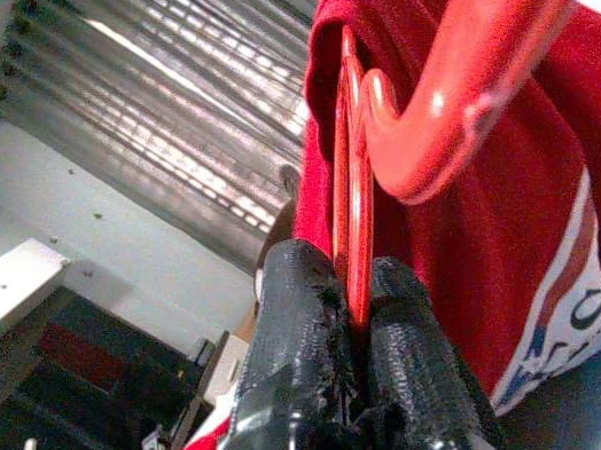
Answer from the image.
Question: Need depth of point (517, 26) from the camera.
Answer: approximately 1.7 inches

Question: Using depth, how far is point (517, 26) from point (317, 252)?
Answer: approximately 1.9 inches

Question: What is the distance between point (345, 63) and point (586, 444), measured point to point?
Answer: approximately 8.7 inches

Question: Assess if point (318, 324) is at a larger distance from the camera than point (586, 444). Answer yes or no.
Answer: no

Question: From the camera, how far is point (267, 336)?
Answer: approximately 2.5 inches

